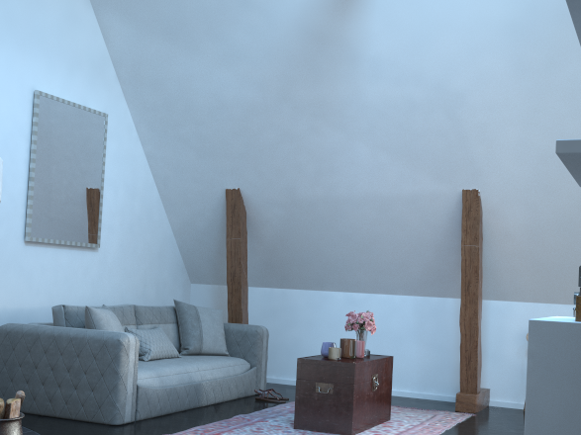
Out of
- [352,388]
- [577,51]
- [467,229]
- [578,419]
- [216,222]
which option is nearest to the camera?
[578,419]

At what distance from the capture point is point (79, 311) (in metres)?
6.41

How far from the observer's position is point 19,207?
6712mm

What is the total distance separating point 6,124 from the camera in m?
6.57

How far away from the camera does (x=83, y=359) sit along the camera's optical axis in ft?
19.1

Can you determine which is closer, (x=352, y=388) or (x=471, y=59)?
(x=352, y=388)

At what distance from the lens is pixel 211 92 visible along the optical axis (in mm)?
7665

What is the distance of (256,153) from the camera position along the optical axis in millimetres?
7899

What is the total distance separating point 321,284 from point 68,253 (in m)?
2.55

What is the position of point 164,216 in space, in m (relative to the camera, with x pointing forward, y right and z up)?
(8.71, -1.25, 0.01)

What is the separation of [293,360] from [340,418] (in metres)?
2.80

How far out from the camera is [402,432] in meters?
6.12

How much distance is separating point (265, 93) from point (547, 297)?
9.99ft

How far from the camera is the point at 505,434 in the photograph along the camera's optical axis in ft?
20.8

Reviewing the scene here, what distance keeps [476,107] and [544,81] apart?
554 millimetres

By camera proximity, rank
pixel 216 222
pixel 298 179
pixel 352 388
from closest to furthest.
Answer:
pixel 352 388
pixel 298 179
pixel 216 222

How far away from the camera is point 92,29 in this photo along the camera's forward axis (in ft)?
24.8

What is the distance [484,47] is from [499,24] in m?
0.22

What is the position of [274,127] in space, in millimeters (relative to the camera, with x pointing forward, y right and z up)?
(7662, -139, 786)

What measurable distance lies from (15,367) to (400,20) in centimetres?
379

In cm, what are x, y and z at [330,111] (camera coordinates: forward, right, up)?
(738, 33, 89)

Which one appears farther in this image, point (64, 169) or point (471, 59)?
point (64, 169)
